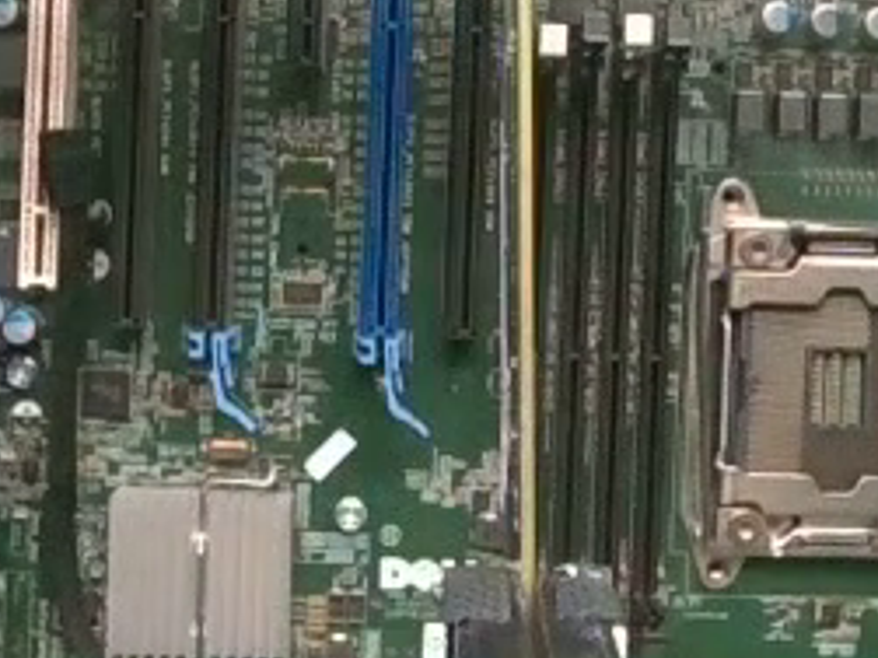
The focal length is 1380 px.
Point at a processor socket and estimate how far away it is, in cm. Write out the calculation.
Pixel: (834, 386)
Edge pixels: (830, 558), (840, 229)
Size in pixels = √((840 - 830)² + (558 - 229)²) = 329 px
Actual size ≈ 8.2 cm
Distance from the camera = focal length × actual size / size in pixels = 1380 × 8.2 / 329 = 34.4 cm
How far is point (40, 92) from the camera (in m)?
0.326
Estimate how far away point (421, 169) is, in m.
0.345
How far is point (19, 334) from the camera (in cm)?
33.2
